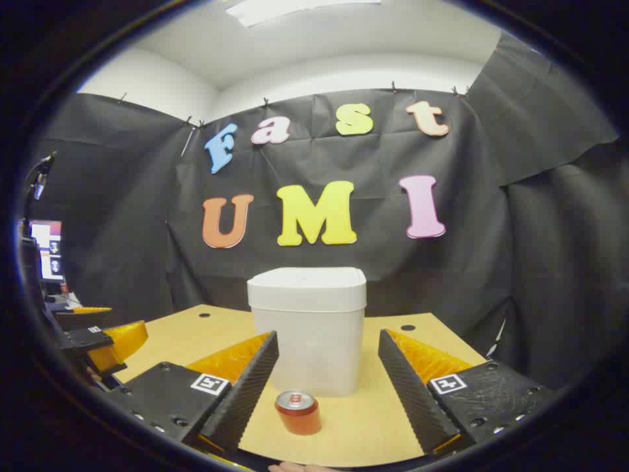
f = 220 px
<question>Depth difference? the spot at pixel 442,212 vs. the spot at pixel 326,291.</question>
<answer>44.2 cm</answer>
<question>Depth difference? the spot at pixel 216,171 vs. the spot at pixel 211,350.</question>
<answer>59.4 cm</answer>
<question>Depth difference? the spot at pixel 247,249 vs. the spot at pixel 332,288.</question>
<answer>67.7 cm</answer>
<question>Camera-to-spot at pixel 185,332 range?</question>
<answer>60.4 cm</answer>
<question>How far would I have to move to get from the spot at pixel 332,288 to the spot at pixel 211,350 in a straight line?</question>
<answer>51.5 cm</answer>
